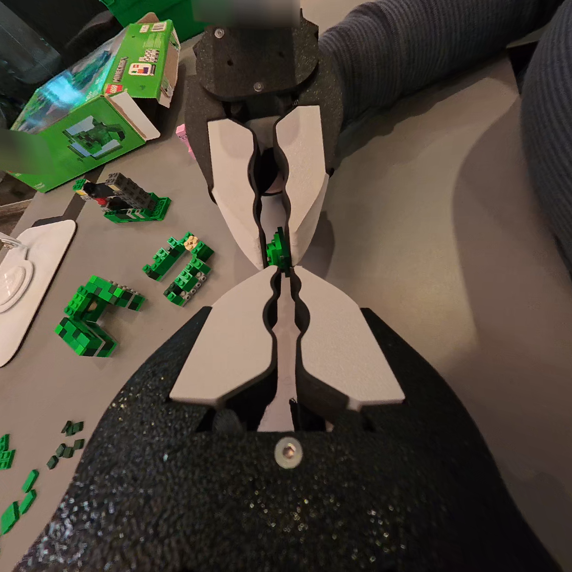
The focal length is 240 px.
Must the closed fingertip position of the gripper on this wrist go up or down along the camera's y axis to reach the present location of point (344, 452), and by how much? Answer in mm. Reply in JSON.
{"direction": "down", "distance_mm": 43}

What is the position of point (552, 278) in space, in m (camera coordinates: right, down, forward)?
(0.164, -0.004, 0.148)

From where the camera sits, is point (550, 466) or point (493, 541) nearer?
point (493, 541)

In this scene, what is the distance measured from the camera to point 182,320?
0.236 m

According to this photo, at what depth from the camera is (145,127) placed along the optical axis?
36.4cm

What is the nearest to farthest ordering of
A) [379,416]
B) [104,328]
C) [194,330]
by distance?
[379,416], [194,330], [104,328]

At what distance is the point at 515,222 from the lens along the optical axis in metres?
0.167

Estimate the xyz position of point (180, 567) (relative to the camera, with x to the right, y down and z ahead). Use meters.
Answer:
(-0.016, 0.043, 0.036)

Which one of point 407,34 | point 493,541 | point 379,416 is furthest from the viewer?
point 407,34

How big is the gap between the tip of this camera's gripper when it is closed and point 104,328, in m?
0.247

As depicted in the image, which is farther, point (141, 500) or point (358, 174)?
point (358, 174)

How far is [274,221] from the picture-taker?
0.796 feet

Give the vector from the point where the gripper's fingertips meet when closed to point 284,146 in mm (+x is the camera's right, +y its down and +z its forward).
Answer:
(-1, -71, -7)

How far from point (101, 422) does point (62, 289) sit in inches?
14.65

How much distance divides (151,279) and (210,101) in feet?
0.646

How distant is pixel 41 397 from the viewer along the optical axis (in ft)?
0.858

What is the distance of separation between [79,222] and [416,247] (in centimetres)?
47.2

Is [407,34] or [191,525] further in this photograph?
[407,34]

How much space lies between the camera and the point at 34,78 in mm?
2232

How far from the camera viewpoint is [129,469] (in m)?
0.050

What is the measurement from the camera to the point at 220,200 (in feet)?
0.457

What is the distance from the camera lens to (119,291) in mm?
235

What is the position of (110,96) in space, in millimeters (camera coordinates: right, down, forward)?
(-241, -260, 330)

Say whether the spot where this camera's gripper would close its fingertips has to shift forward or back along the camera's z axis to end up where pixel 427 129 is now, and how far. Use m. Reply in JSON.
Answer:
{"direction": "forward", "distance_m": 0.076}

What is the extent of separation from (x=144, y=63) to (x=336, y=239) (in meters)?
0.423

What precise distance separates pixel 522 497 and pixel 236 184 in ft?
0.723

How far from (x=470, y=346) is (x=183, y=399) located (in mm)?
166
